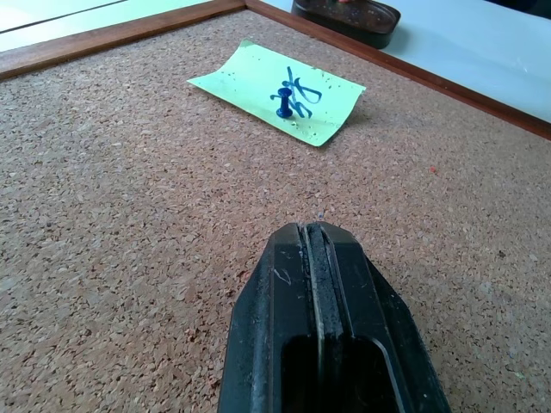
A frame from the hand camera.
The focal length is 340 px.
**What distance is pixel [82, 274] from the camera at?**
About 9.4 cm

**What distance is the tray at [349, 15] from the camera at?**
About 28.8 cm

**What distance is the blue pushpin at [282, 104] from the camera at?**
About 16.3 cm

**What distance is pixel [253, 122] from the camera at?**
About 15.8 cm

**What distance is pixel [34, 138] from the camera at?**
About 12.6 cm

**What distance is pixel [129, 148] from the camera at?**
About 13.1 cm

